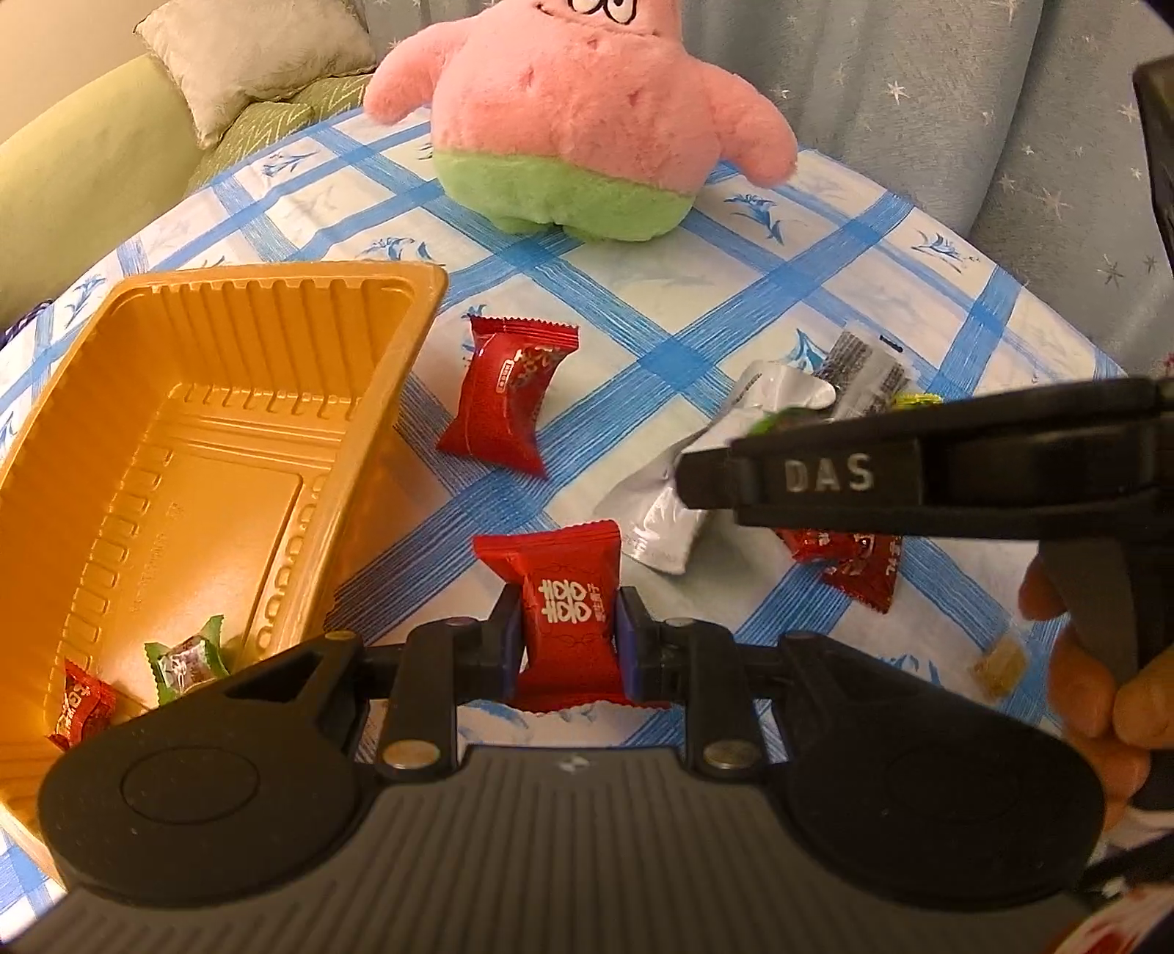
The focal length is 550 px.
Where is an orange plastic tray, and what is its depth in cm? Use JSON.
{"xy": [205, 455], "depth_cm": 23.4}
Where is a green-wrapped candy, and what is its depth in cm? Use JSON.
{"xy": [193, 664], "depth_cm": 16.2}
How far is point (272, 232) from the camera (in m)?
0.337
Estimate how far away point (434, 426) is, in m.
0.241
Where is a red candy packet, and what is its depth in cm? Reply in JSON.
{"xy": [515, 352], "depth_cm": 21.0}
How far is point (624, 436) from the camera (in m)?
0.236
